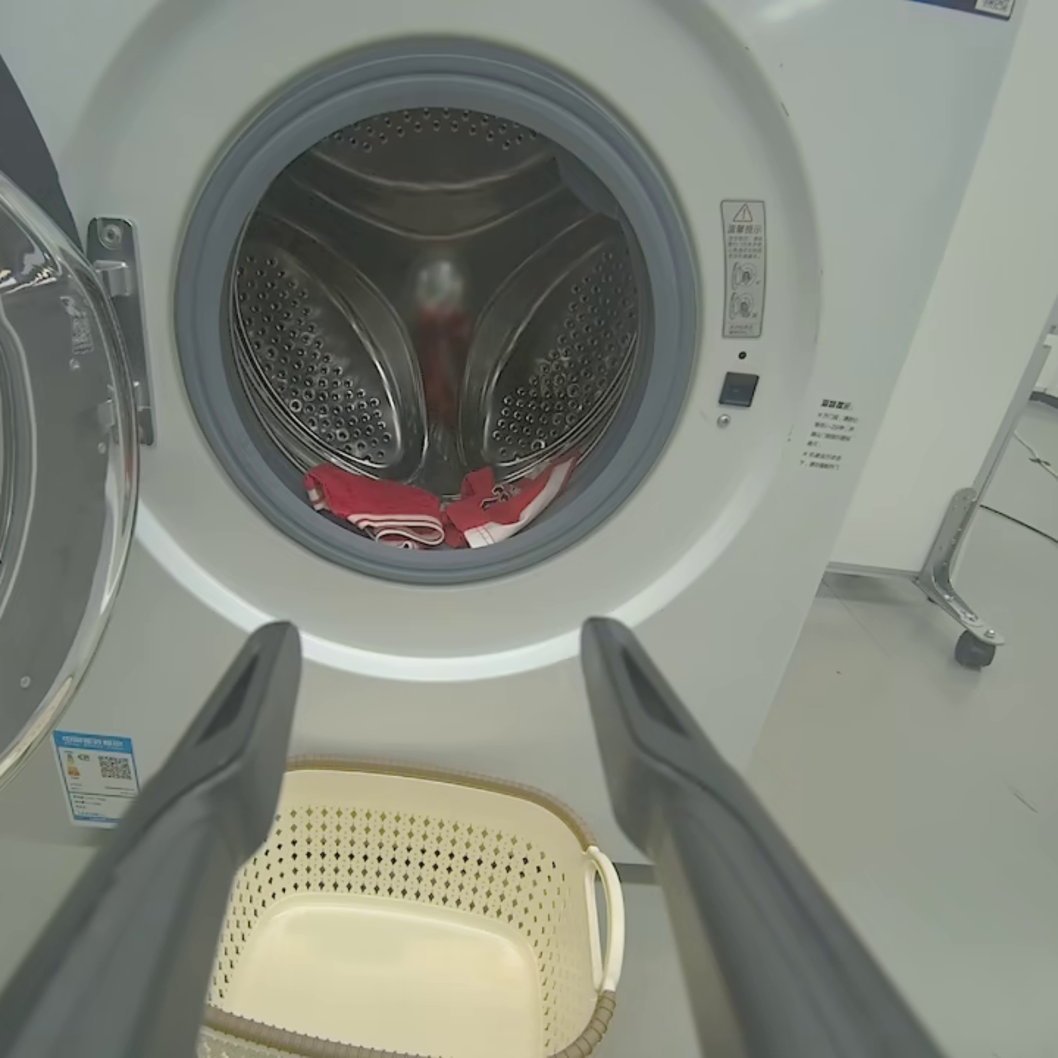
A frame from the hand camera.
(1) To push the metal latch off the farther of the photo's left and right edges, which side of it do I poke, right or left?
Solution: left
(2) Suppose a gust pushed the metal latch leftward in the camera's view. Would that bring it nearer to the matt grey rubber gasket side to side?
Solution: no
